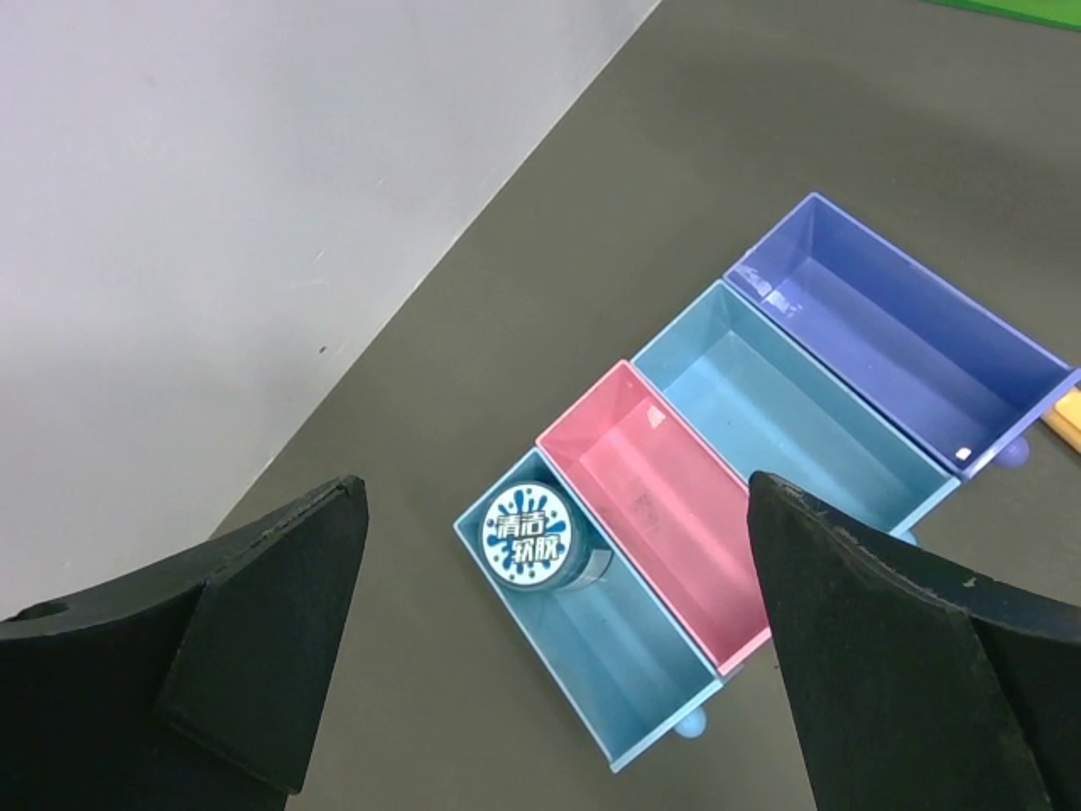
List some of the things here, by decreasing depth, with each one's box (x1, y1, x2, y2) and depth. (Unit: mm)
pink plastic bin: [539, 362, 770, 676], 431 mm
blue plastic bin: [633, 282, 959, 539], 428 mm
blue plastic bin: [454, 449, 721, 772], 420 mm
blue plastic bin: [725, 194, 1081, 478], 388 mm
round container: [480, 482, 600, 591], 387 mm

